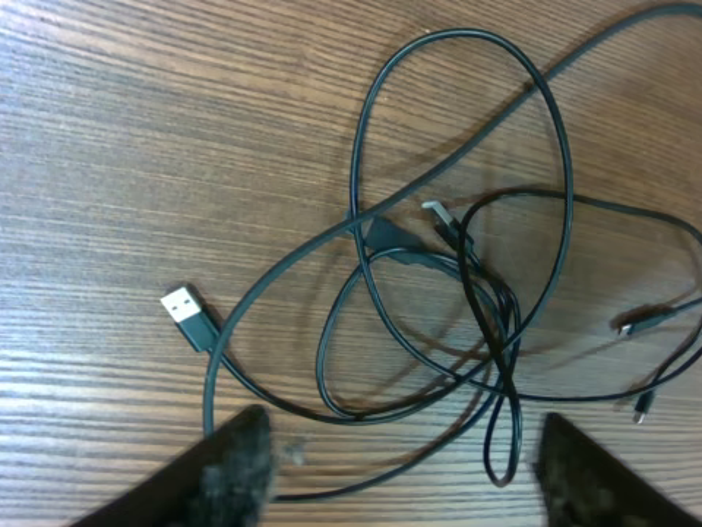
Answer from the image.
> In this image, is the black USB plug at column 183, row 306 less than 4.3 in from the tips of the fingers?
No.
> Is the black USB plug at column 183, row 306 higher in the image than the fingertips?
Yes.
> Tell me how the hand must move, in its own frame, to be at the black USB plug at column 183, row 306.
Left by 3.9 in, down by 1.3 in and forward by 4.1 in.
